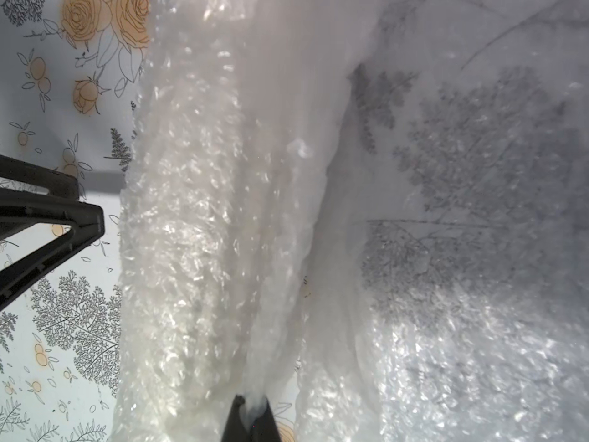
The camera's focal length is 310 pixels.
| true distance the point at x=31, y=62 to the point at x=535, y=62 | 25.4 cm |
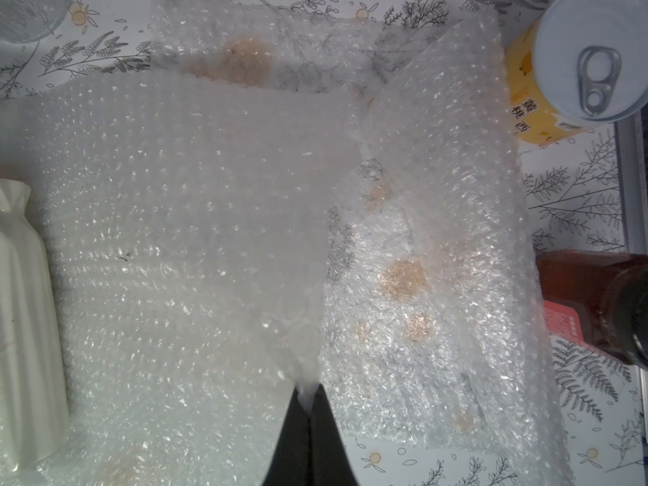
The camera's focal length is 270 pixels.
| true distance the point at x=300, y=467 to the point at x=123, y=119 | 24.1 cm |
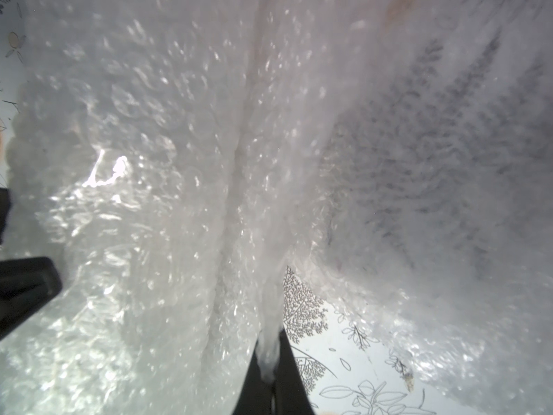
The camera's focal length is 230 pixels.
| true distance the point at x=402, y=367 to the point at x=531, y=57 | 14.8 cm |
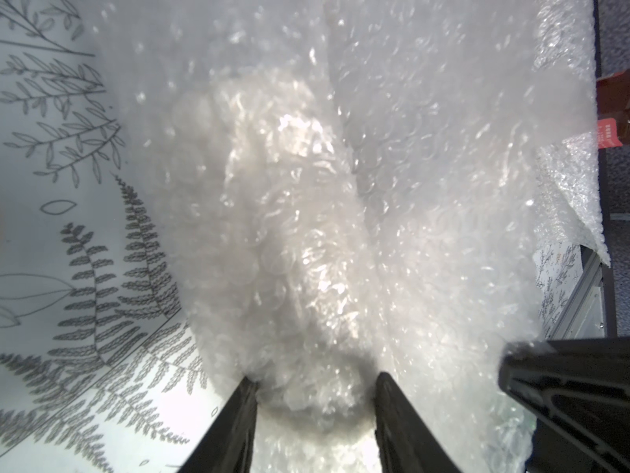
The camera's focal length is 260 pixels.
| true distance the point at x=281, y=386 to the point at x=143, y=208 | 8.2 cm |
